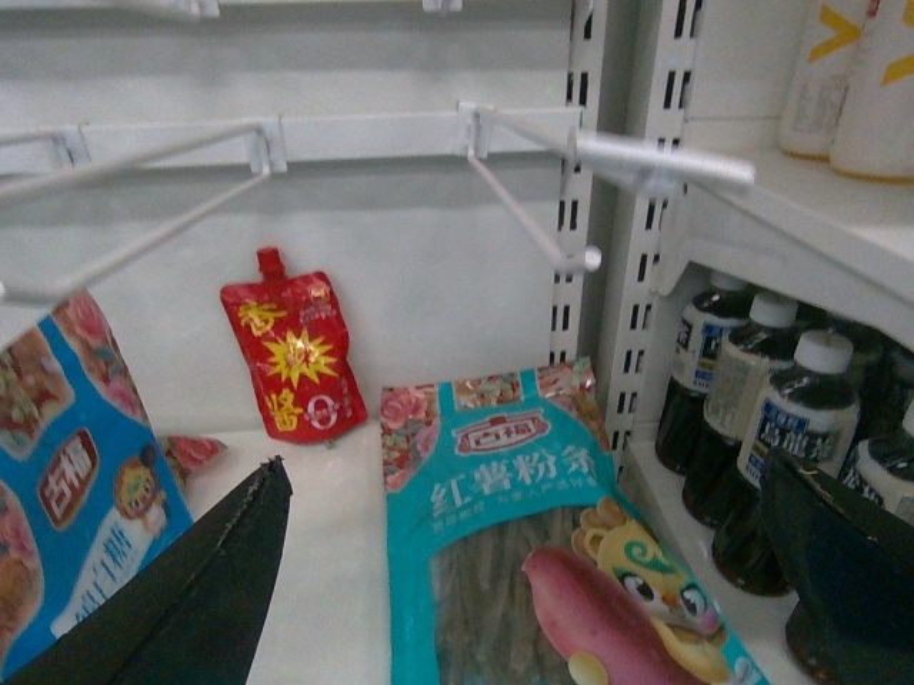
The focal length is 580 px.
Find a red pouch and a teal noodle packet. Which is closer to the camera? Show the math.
Red pouch: pixel (293, 358), depth ≈ 49.4 cm
Teal noodle packet: pixel (543, 543), depth ≈ 36.1 cm
Depths: 36.1 < 49.4
Closer to the camera: teal noodle packet
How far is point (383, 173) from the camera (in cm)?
44.4
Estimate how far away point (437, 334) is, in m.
0.524
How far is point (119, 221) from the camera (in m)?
0.438
